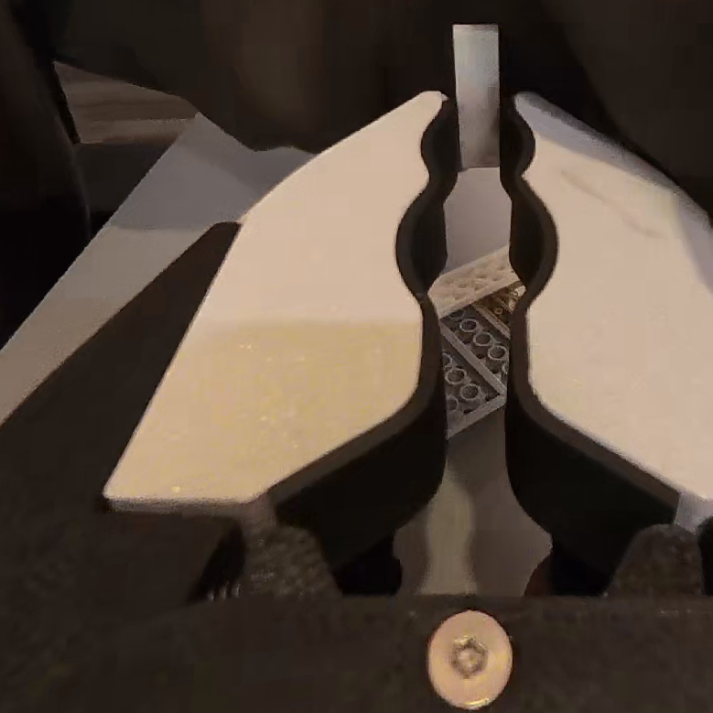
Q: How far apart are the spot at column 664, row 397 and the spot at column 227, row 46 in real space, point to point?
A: Somewhere around 19.4 centimeters.
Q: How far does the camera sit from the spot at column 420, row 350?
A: 8.0 centimeters.
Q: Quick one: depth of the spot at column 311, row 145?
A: 21.9 centimeters from the camera.
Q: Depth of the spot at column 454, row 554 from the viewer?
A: Roughly 21.0 centimeters.
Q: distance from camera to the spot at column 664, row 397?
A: 7.2 centimeters.
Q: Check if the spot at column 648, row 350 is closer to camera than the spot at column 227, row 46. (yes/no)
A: Yes.
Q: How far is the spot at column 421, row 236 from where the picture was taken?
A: Its depth is about 9.8 centimeters.
